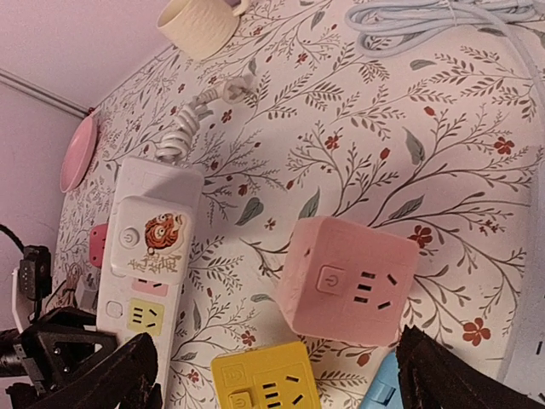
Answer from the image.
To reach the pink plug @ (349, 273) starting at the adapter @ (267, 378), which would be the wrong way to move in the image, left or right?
left

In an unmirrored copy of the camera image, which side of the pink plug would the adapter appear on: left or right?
left

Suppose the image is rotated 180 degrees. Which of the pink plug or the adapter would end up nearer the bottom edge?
the pink plug

